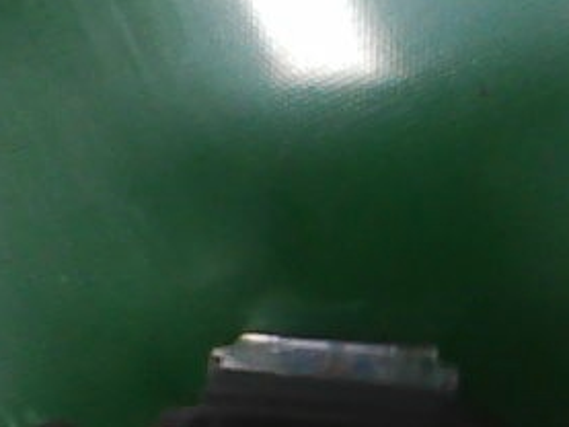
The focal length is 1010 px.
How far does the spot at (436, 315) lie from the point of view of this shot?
0.164 metres
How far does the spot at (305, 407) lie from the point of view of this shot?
0.109 metres
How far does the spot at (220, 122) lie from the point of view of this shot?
0.165 metres
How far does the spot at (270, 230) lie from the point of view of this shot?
0.165 metres
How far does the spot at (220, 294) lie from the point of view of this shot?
0.166 metres
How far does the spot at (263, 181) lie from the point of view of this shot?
0.165 metres
